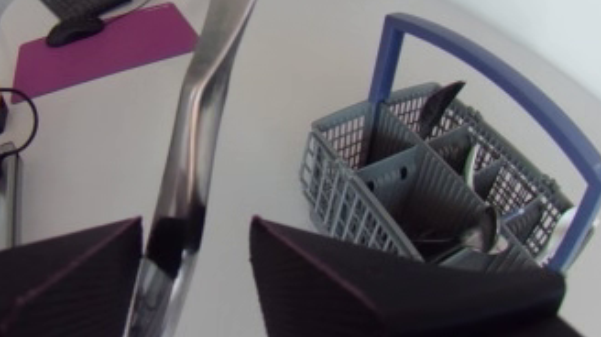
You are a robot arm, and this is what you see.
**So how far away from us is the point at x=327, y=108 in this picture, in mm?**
About 562 mm from the camera.

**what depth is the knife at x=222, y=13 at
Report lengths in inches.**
Looks like 3.6 in.

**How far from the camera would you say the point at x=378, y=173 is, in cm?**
Looks like 33.4 cm.

